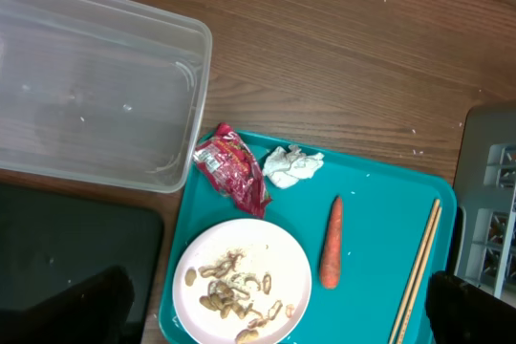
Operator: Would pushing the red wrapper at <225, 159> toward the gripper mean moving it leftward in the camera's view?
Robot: No
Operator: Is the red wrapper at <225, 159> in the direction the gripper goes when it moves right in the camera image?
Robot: No
